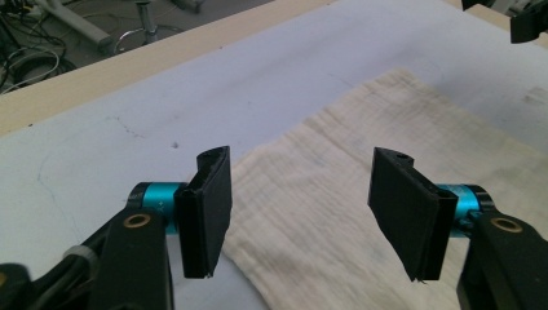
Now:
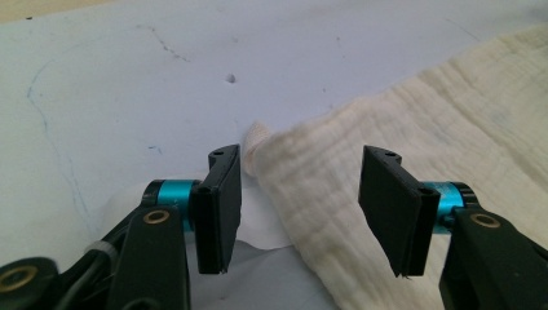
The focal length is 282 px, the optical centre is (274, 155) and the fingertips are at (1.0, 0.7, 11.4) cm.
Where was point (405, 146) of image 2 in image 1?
[293, 173]
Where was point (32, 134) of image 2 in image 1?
[45, 205]
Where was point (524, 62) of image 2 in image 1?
[379, 99]
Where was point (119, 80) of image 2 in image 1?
[98, 159]
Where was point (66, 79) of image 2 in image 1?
[62, 164]
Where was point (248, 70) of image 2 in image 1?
[186, 137]
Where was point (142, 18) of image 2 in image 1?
[110, 112]
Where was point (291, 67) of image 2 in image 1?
[215, 130]
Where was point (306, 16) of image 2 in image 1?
[226, 89]
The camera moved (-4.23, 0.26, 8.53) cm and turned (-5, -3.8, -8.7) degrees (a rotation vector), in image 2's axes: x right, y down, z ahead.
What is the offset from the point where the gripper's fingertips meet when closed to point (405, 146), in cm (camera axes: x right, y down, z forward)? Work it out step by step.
Same point in image 1: (293, 173)
Lens distortion: small
Corrected for the turn = (293, 173) rotated by (5, 3.8, 8.7) degrees = (311, 153)
Parallax in x = 311 - 405 = -94 px
Pixels from centre = 311 - 274 = 37 px
Depth = (focal length × move right - pixels from centre × move ahead) / parallax = (282 × (-4.23) - 37 × 8.53) / (-94) = (-1192.86 - 315.61) / (-94) = -1508.47 / (-94) = 16.0 cm
Right of the camera = (x - centre x) × depth / focal length = (405 - 274) × 16.0 / 282 = 7.4 cm
Down from the camera = (y - centre y) × depth / focal length = (146 - 155) × 16.0 / 282 = -0.5 cm
From the fingertips = (right, down, depth) - fingertips = (7.4, -0.5, 16.0) - (1.0, 0.7, 11.4) = (6.4, -1.2, 4.6) cm
Between the fingers? no
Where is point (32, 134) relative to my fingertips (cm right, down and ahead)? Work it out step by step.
Same point in image 1: (45, 205)
Lens distortion: small
Corrected for the turn = (45, 205) rotated by (5, 3.8, 8.7) degrees = (73, 146)
Parallax in x = 73 - 32 = 41 px
Pixels from centre = 73 - 274 = -201 px
Depth = (focal length × move right - pixels from centre × move ahead) / parallax = (282 × (-4.23) - (-201) × 8.53) / 41 = (-1192.86 - (-1714.53)) / 41 = 521.67 / 41 = 12.7 cm
Right of the camera = (x - centre x) × depth / focal length = (32 - 274) × 12.7 / 282 = -10.9 cm
Down from the camera = (y - centre y) × depth / focal length = (134 - 155) × 12.7 / 282 = -0.9 cm
From the fingertips = (right, down, depth) - fingertips = (-10.9, -0.9, 12.7) - (1.0, 0.7, 11.4) = (-11.9, -1.6, 1.3) cm
Between the fingers? no
